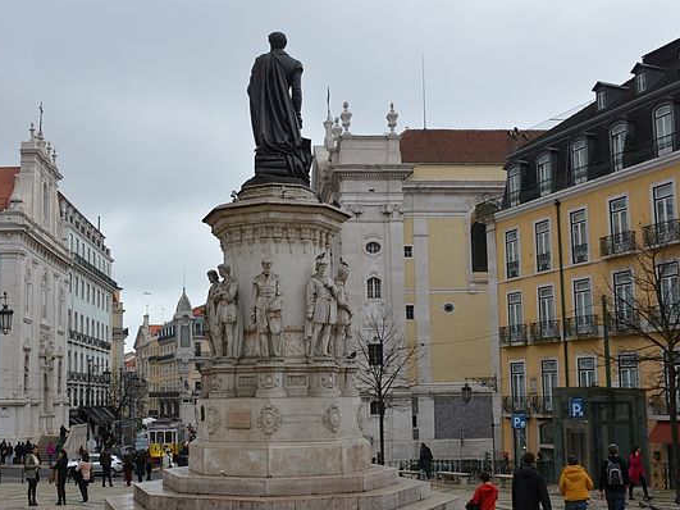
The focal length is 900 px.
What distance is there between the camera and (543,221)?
3928cm

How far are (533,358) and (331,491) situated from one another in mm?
25736

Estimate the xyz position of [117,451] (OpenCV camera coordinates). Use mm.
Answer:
(-11448, 10105, 45350)

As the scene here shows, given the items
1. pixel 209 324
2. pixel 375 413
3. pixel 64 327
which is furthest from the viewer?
pixel 64 327

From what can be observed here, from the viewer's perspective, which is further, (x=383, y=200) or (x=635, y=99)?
(x=383, y=200)

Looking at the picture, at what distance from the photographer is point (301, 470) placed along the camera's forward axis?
50.5ft

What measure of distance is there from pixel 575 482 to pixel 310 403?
493cm

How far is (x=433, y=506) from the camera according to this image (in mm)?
15693

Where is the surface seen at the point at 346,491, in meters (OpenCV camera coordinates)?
(0.11, 4.03, 15.24)

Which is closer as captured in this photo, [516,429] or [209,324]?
[209,324]

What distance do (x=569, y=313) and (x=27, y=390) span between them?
112 feet

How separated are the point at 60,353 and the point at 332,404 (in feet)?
170

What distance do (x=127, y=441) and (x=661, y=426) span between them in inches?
1904

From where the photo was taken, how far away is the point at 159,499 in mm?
15072

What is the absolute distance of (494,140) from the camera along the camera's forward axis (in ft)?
199

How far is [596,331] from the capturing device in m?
35.3

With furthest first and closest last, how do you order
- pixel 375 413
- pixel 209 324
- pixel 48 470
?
pixel 375 413 → pixel 48 470 → pixel 209 324

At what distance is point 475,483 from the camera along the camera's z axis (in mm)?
30955

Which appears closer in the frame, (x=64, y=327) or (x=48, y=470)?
(x=48, y=470)

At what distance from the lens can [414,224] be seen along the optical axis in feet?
186

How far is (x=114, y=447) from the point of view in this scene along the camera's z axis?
44.8 m

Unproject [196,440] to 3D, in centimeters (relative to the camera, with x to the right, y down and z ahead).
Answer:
(-276, 357, 1708)

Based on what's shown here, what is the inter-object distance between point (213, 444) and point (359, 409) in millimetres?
2985
